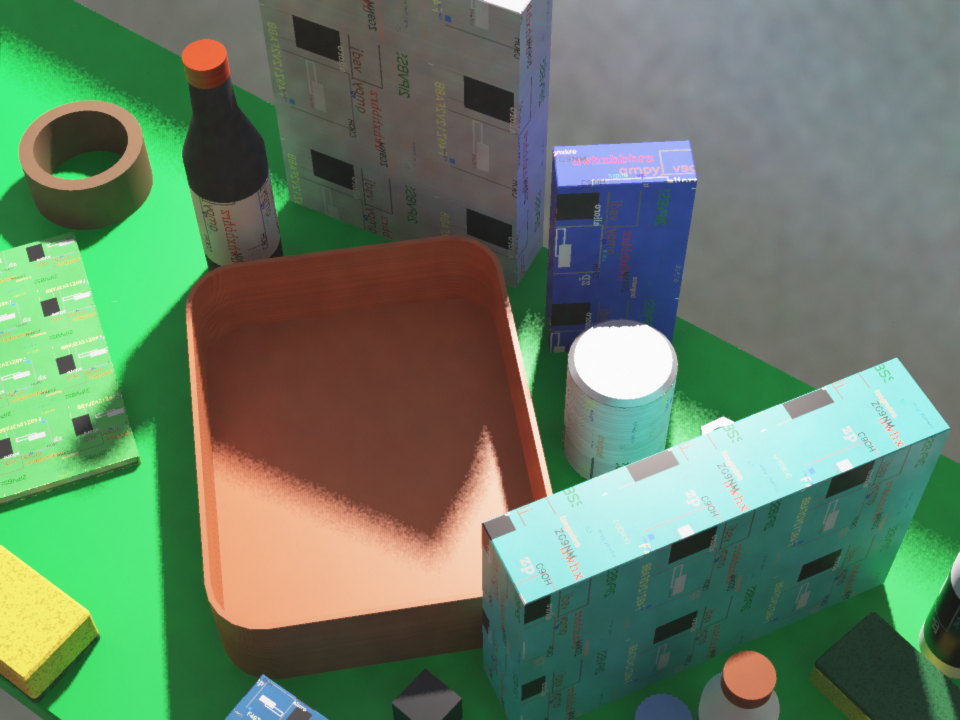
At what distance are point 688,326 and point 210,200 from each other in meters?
0.375

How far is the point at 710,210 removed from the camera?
4.665 ft

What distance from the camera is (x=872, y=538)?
0.998 metres

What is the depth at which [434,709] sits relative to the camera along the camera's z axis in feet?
3.242

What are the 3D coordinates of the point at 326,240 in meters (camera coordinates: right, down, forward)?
(-0.124, -0.096, 1.257)

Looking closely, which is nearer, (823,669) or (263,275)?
(823,669)

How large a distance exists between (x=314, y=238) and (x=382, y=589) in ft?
1.065

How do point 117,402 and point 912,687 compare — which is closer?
point 912,687

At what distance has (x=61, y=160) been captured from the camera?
1306 mm

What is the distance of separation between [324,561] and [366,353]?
0.180 meters

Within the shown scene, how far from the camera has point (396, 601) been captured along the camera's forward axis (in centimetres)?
106.4

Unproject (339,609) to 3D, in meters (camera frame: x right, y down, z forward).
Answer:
(-0.096, 0.170, 1.061)

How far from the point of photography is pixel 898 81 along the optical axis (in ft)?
3.893

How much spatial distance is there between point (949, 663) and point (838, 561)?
104 mm

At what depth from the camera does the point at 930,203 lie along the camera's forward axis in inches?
49.37

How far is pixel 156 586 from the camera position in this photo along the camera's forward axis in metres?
1.076

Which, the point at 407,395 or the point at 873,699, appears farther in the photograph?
the point at 407,395
